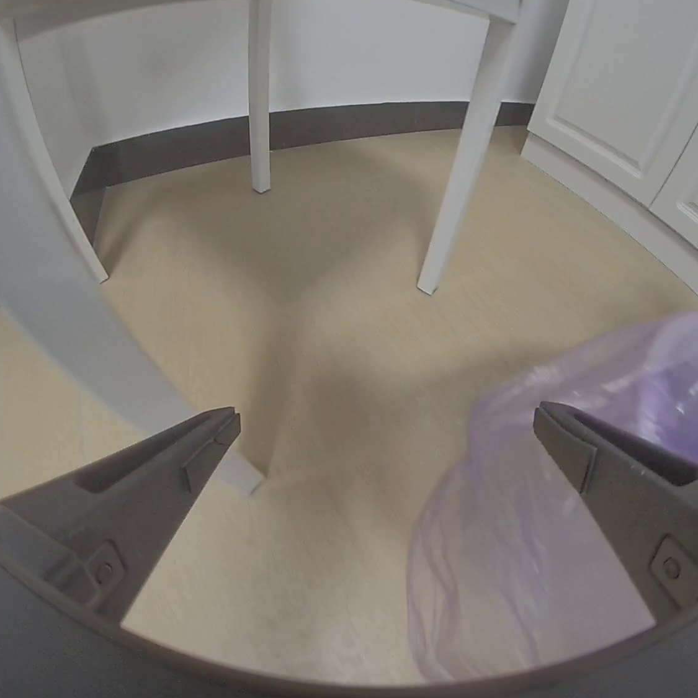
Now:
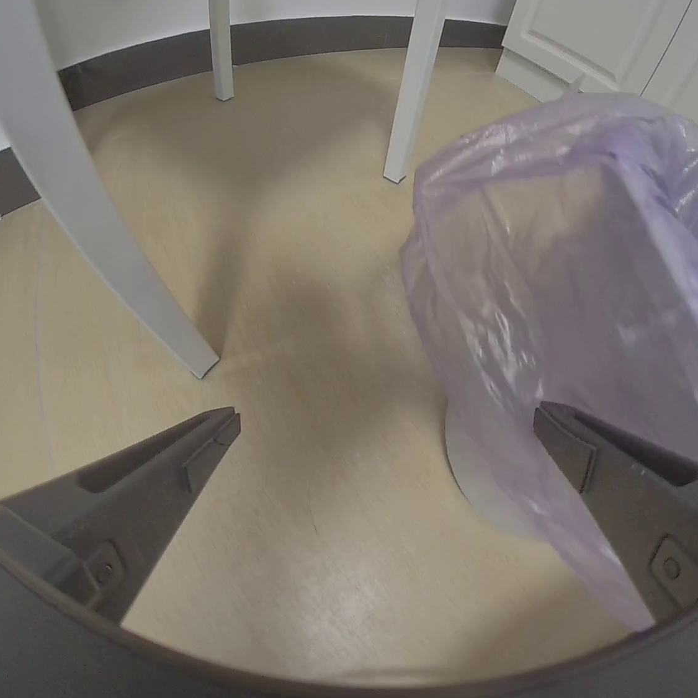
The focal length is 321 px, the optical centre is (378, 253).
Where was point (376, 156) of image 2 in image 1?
[411, 262]
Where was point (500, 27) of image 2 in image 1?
[526, 106]
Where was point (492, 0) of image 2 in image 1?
[518, 80]
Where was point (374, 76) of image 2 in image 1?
[407, 167]
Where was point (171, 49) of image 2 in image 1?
[211, 133]
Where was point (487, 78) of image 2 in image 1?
[512, 161]
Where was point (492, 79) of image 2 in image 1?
[518, 161]
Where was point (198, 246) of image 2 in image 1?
[241, 358]
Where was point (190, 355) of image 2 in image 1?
[238, 476]
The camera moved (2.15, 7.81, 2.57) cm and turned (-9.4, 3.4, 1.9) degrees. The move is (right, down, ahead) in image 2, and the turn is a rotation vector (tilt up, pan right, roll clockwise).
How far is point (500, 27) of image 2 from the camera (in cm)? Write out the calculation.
Match in image 1: (526, 106)
Lens distortion: too large to triangulate
Depth ≈ 96.6 cm
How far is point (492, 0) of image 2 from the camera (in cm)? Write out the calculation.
Match in image 1: (518, 80)
Lens distortion: too large to triangulate
Depth ≈ 86.7 cm
